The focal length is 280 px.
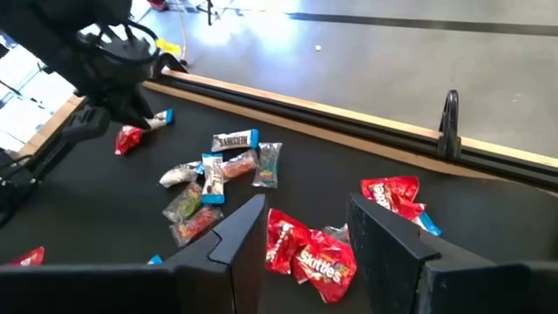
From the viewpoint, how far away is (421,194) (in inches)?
13.41

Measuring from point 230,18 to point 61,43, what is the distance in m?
2.31

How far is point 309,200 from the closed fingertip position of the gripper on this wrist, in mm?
282

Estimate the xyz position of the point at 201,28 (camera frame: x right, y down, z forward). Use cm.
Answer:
(-71.4, -110.7, 241.8)

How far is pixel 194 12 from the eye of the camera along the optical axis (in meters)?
2.60

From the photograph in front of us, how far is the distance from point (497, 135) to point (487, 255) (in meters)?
1.18

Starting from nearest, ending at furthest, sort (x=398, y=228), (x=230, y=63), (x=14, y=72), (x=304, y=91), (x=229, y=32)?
(x=398, y=228), (x=304, y=91), (x=230, y=63), (x=229, y=32), (x=14, y=72)

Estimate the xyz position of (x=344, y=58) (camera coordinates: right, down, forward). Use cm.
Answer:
(36.8, -59.6, 171.5)

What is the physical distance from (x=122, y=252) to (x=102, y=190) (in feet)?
0.49

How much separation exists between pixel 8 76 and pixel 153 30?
4.530 ft

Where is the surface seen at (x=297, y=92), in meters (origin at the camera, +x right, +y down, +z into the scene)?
(0.080, -0.388, 1.694)

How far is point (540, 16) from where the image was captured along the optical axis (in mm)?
1442

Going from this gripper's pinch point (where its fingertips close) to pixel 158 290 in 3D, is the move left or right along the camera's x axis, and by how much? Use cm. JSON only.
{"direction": "left", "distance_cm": 2.6}

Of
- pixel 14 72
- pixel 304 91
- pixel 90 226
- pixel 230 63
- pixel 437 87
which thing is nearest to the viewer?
pixel 90 226

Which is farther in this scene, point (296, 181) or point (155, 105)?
point (155, 105)

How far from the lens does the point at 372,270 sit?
0.08 m

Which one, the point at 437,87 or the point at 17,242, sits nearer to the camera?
the point at 17,242

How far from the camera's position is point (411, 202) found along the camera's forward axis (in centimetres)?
32.8

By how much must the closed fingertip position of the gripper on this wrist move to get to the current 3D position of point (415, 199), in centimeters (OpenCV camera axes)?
(14.8, 3.3, 23.0)

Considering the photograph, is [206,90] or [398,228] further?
[206,90]

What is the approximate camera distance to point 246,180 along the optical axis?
43.5 centimetres

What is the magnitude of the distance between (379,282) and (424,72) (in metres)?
1.65

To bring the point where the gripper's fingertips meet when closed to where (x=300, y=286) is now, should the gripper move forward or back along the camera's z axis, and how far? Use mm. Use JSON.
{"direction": "forward", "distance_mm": 225}

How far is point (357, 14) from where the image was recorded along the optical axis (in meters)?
1.89

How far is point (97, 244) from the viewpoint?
18.27 inches

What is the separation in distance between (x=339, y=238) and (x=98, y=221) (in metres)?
0.42

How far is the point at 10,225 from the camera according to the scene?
1.807 ft
